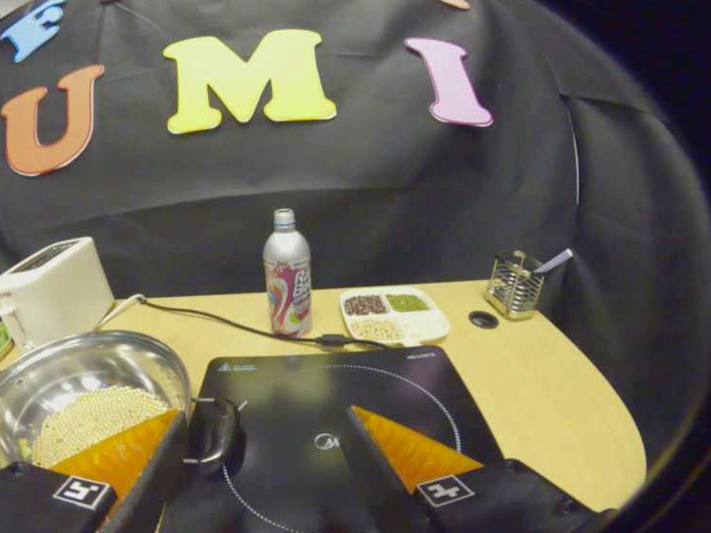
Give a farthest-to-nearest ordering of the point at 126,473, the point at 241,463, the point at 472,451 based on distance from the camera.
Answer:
the point at 472,451 → the point at 241,463 → the point at 126,473

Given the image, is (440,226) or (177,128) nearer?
(177,128)

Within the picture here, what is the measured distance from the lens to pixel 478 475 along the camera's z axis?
0.075 m

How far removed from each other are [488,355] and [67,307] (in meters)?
0.647

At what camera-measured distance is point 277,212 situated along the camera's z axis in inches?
15.65

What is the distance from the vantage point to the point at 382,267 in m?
0.742

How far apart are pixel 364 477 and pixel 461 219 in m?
0.724

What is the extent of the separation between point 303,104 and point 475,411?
0.677 m

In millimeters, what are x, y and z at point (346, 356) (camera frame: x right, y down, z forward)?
(-7, 116, 342)

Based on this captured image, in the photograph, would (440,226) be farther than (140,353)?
Yes

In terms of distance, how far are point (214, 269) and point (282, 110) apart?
0.442 meters

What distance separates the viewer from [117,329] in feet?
1.359

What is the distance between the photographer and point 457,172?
0.690 metres

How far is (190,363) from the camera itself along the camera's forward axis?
36.3 centimetres

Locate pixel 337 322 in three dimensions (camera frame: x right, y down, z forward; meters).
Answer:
(-0.028, 0.101, 0.488)

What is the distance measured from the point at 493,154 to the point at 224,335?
0.772m

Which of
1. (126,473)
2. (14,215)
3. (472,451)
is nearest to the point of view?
(126,473)

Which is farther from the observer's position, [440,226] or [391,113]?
[440,226]

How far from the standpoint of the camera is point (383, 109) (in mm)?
612

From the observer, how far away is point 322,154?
2.046ft

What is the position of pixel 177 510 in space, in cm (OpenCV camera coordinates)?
(-11.4, 20.8, 13.0)

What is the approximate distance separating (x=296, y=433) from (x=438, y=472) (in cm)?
18.6

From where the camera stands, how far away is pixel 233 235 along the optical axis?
637mm
